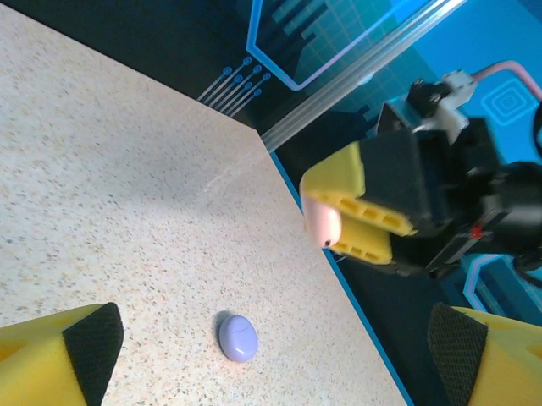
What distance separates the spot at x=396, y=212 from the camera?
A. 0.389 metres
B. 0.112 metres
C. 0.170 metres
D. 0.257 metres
C. 0.170 metres
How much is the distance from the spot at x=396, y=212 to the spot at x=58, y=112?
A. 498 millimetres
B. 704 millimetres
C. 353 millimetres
C. 353 millimetres
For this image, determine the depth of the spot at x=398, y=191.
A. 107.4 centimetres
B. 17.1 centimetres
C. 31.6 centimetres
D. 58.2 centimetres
B. 17.1 centimetres
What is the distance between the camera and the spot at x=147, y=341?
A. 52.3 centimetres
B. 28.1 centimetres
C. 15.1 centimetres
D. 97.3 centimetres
B. 28.1 centimetres
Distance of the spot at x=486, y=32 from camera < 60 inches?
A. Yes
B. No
A. Yes
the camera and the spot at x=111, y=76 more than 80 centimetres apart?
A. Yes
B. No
B. No
